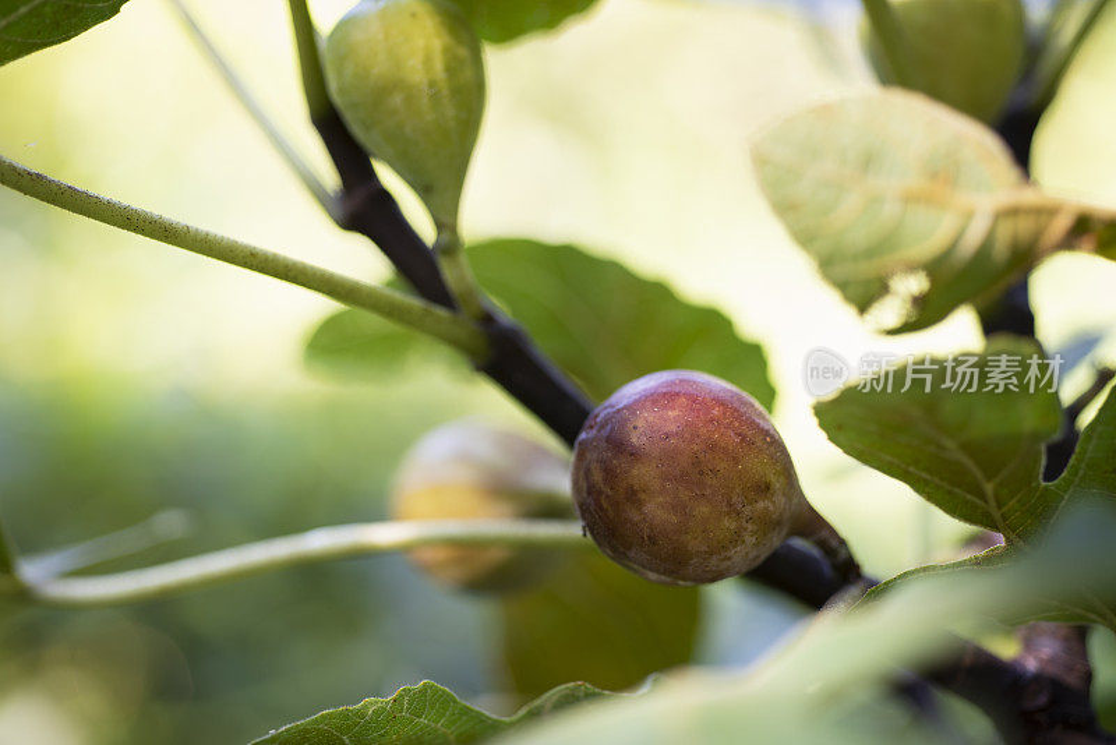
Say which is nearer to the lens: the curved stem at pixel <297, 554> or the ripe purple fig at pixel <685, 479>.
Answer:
the ripe purple fig
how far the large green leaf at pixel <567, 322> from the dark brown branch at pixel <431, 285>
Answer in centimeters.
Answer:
9.0 centimeters
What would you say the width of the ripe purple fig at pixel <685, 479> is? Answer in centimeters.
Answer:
4.4 centimeters
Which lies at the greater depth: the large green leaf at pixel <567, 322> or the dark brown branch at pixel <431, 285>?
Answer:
the large green leaf
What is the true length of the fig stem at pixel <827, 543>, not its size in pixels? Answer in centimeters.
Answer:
1.7 centimeters
